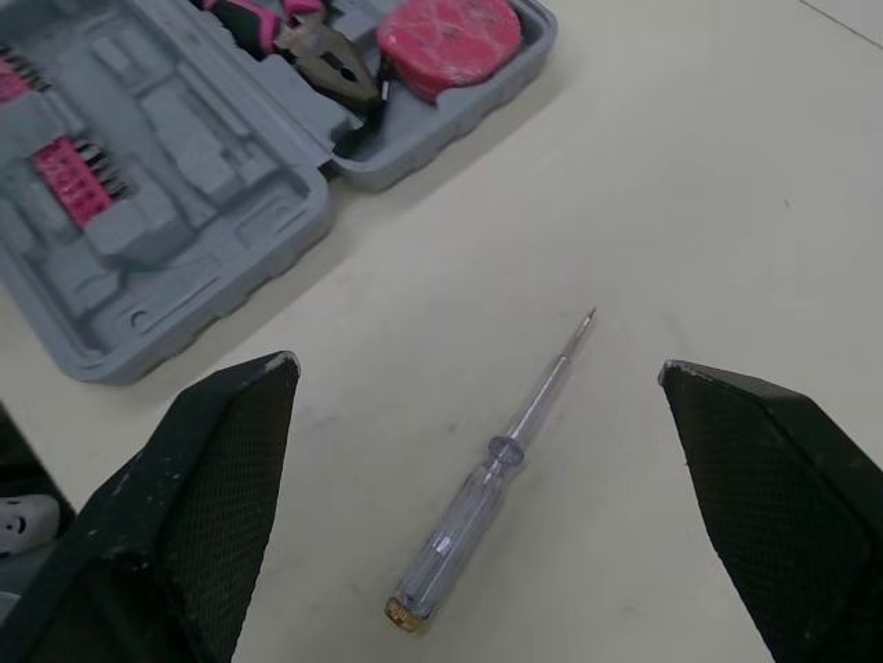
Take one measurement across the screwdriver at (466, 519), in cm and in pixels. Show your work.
Physical size ≈ 12.6 cm
Endpoints: (399, 625), (592, 325)
Size in the image = √((592 − 399)² + (625 − 325)²) = 357 px
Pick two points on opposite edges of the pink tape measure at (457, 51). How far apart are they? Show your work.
Physical size ≈ 6.0 cm
Endpoints: (381, 51), (516, 51)
Size in the image = 516 − 381 = 135 px
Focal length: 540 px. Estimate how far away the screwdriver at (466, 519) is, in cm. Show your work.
Depth = focal length × physical size / size in the image = 540 × 12.6 / 357 = 19.1 cm
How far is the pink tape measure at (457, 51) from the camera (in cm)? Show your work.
Depth = focal length × physical size / size in the image = 540 × 6.0 / 135 = 24.0 cm
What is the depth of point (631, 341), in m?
0.204
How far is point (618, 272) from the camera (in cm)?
21.4
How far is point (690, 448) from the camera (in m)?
0.092
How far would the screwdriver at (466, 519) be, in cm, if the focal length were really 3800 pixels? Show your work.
Depth = focal length × physical size / size in the image = 3800 × 12.6 / 357 = 134.1 cm
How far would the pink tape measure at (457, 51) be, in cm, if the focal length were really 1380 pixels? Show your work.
Depth = focal length × physical size / size in the image = 1380 × 6.0 / 135 = 61.3 cm
